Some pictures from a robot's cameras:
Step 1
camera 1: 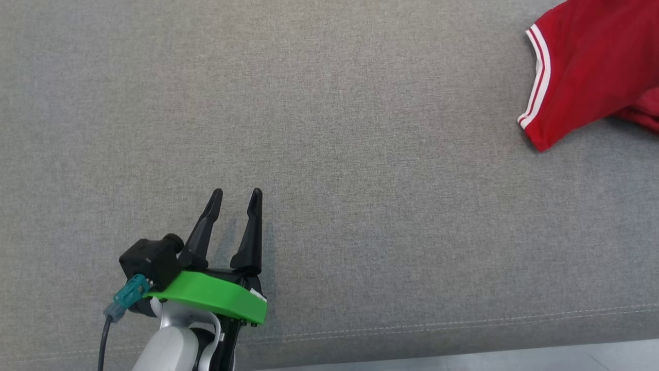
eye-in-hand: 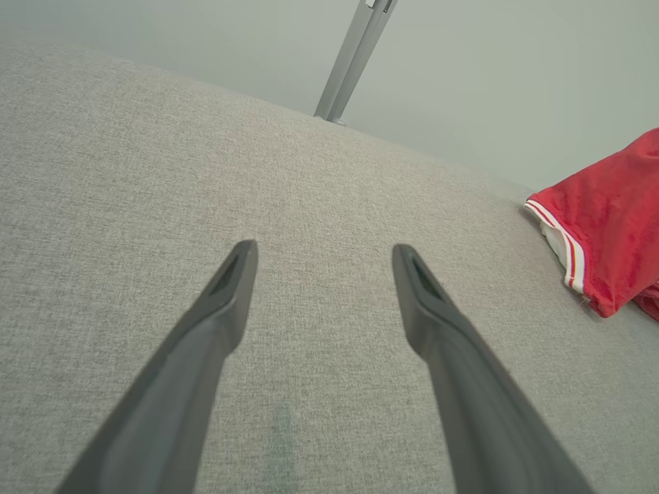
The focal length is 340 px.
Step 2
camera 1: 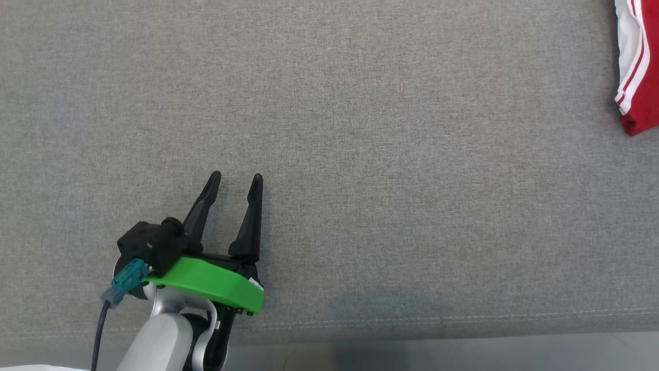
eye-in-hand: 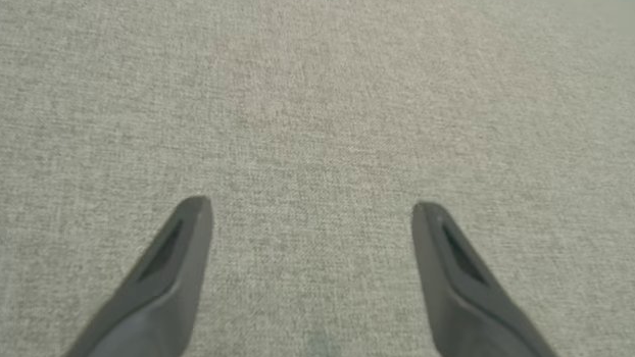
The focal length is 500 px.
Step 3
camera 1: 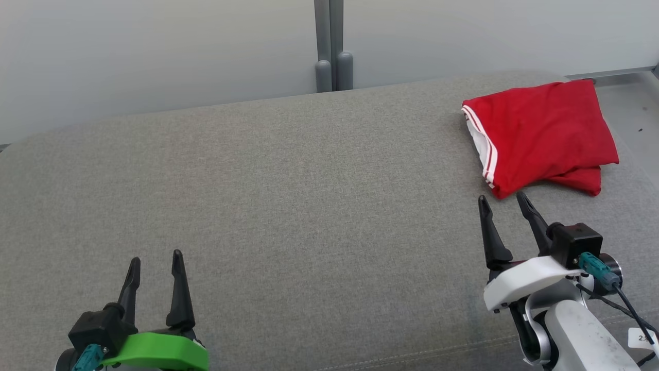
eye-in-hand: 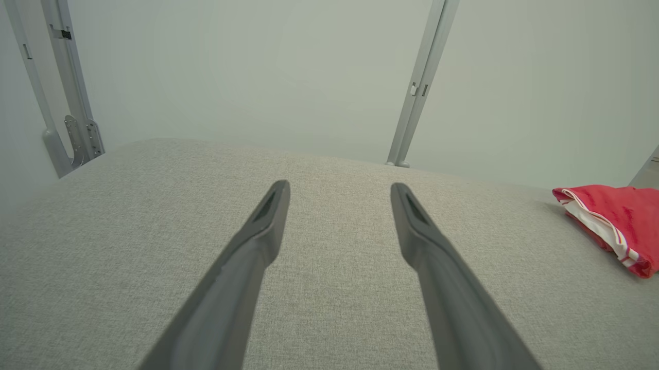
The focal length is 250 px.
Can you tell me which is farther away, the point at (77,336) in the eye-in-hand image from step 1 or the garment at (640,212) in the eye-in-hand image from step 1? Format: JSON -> {"result": "garment at (640,212) in the eye-in-hand image from step 1"}
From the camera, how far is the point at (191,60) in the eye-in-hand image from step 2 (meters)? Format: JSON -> {"result_m": 0.18}
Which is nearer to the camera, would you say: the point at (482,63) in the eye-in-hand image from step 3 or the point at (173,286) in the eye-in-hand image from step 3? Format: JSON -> {"result": "point at (173,286) in the eye-in-hand image from step 3"}
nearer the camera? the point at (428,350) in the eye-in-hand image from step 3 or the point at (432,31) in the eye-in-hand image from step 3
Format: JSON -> {"result": "point at (428,350) in the eye-in-hand image from step 3"}
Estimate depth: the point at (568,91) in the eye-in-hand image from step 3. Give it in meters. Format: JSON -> {"result_m": 0.73}
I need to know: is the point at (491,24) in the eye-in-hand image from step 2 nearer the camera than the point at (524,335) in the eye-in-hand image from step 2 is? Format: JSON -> {"result": false}
